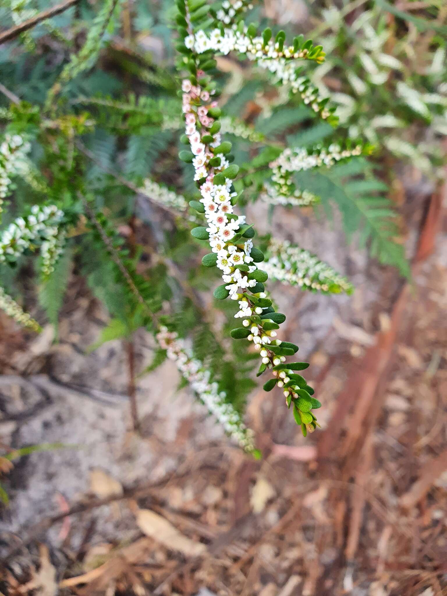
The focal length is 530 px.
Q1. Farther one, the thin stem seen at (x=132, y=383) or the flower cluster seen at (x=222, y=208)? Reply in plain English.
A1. The thin stem is more distant.

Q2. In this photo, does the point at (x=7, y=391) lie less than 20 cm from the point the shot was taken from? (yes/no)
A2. No

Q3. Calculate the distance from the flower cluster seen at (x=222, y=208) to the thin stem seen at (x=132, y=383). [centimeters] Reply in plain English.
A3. Somewhere around 19.0 cm.

